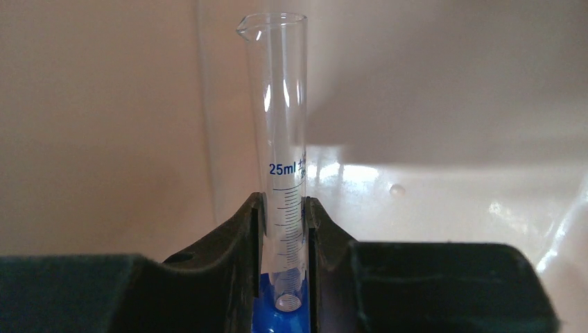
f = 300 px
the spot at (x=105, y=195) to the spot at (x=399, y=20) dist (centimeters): 20.6
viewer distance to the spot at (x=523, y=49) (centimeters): 11.8
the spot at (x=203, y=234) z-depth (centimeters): 16.9
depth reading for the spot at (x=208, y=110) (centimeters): 14.3
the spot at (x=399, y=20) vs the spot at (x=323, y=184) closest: spot at (x=399, y=20)
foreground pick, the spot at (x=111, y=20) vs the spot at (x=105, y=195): spot at (x=111, y=20)
